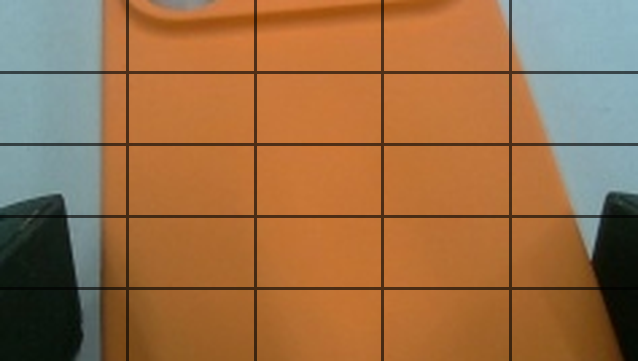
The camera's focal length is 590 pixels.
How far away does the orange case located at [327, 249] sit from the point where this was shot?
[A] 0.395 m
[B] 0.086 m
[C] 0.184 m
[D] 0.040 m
[B]
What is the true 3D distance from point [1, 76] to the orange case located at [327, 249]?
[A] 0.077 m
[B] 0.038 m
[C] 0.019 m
[A]
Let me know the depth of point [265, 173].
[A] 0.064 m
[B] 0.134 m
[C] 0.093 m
[C]
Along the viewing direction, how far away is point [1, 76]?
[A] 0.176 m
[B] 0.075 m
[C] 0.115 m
[C]
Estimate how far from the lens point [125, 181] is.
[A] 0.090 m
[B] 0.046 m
[A]
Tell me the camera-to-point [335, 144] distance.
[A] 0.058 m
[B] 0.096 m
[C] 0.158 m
[B]
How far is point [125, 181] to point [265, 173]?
0.022 m.
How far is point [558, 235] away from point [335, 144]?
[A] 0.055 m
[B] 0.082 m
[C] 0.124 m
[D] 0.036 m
[D]
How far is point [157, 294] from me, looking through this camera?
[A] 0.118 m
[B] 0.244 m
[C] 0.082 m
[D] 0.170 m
[C]
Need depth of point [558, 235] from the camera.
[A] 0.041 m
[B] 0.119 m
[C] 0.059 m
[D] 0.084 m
[D]
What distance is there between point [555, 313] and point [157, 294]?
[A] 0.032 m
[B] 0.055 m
[B]
